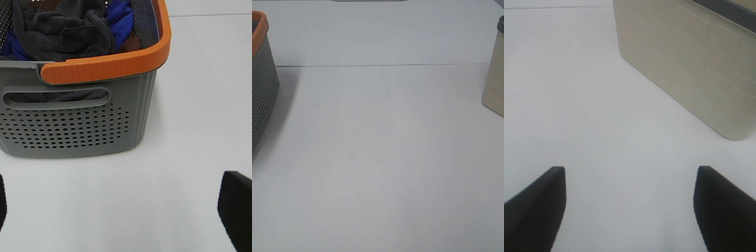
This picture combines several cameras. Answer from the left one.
- the towel at (64, 30) alignment move from the gripper axis: left 7.8 cm and up 4.9 cm
- jaw tip to the grey perforated basket at (69, 121) distance: 23.2 cm
- gripper approach distance the towel at (64, 30): 39.9 cm
